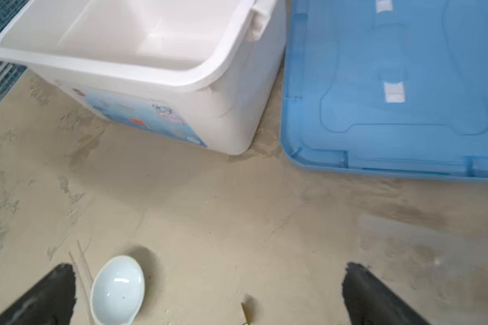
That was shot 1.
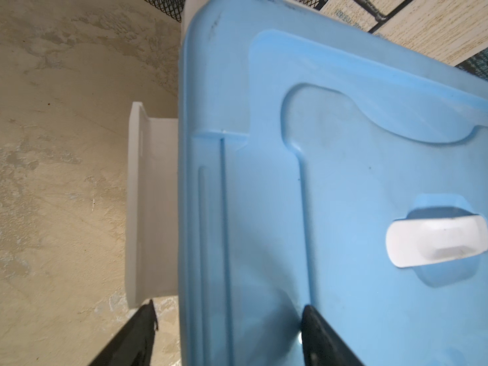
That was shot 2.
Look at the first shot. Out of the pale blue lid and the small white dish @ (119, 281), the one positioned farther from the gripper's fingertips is the pale blue lid.
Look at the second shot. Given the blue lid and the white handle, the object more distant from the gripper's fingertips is the white handle.
